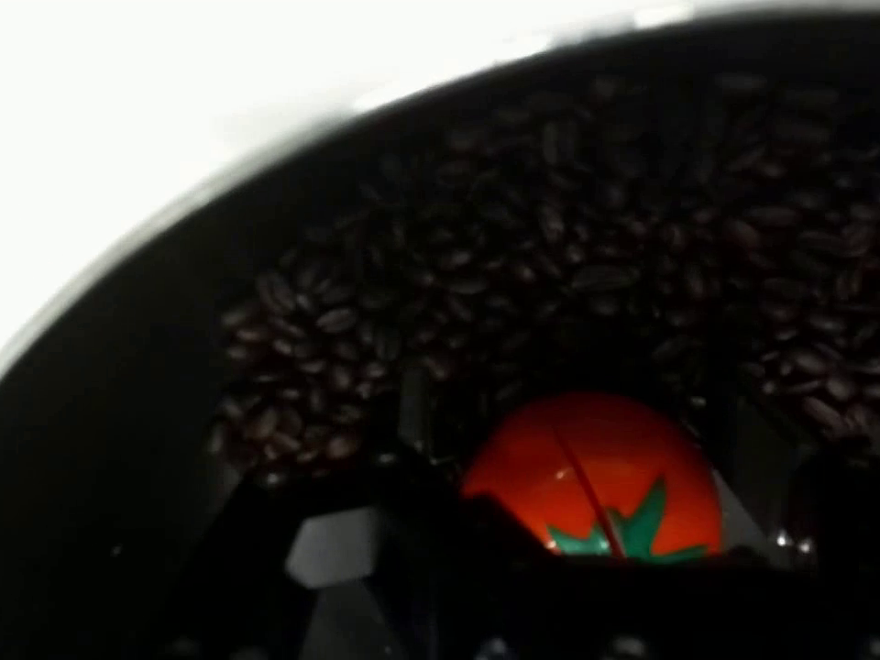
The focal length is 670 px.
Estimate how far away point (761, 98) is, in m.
0.122
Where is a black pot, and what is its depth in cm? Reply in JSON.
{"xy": [59, 510], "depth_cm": 13.6}
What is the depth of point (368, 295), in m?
0.167
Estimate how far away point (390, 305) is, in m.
0.168
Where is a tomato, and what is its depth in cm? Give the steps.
Position in the image: (588, 464)
Edges: (473, 463), (714, 485)
Size in the image = sqrt((714 - 473)^2 + (485 - 463)^2) = 242 px
Real size ≈ 5.4 cm
Distance = focal length * real size / size in the image = 670 * 5.4 / 242 = 15.0 cm
